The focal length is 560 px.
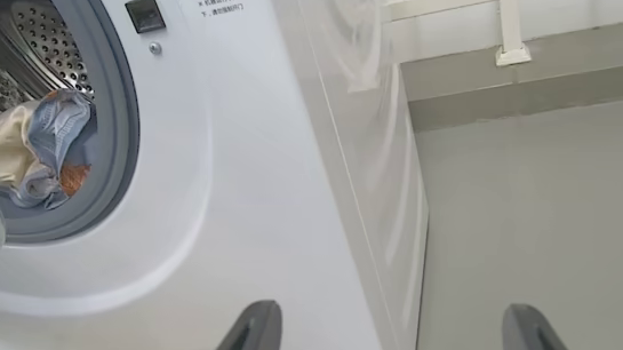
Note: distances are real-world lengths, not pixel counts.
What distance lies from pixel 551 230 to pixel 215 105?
1.783 ft

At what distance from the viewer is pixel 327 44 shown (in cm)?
43.9

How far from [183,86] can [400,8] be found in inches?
28.63

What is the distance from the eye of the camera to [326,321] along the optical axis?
47.2 cm

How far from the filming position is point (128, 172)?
460 millimetres

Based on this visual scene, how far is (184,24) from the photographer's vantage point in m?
0.38

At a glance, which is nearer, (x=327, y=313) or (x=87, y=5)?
(x=87, y=5)

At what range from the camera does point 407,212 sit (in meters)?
0.65

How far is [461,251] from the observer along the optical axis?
752 millimetres

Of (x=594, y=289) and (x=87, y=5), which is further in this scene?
(x=594, y=289)

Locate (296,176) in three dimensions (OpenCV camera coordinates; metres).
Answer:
(-0.009, 0.002, 0.404)

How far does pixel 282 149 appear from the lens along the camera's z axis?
395mm

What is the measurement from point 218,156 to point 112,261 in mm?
175

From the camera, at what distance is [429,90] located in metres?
1.04

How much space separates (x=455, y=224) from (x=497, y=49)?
0.45 metres

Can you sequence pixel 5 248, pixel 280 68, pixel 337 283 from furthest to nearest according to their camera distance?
pixel 5 248
pixel 337 283
pixel 280 68

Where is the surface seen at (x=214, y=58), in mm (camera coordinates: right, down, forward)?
(-61, -74, 374)

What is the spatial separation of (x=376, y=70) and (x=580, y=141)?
52.1cm

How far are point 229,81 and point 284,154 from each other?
0.06 metres

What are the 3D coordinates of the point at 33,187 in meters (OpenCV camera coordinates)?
(-0.252, 0.012, 0.539)

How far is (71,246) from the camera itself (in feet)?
1.71

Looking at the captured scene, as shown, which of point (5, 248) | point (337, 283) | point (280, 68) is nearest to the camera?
point (280, 68)

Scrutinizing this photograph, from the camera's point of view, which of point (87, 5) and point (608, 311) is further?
point (608, 311)
